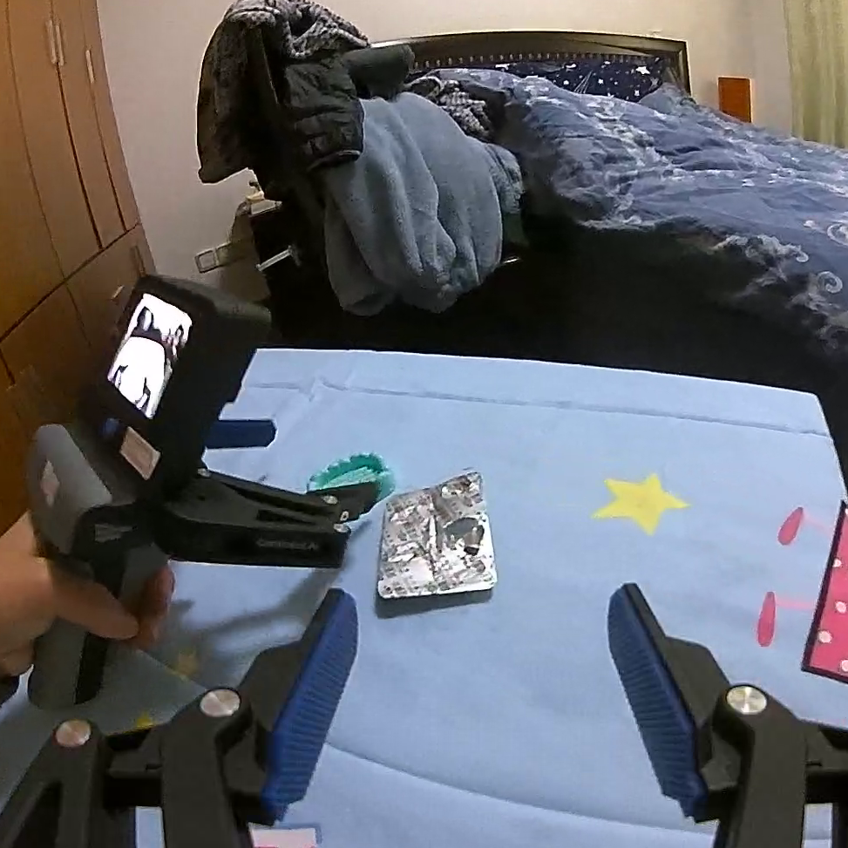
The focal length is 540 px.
### Locate a dark blue duvet with one point.
(746, 213)

### From this photo, how wide is the foil pack in centimetres? Tell me briefly.
Probably around 5.8 cm.

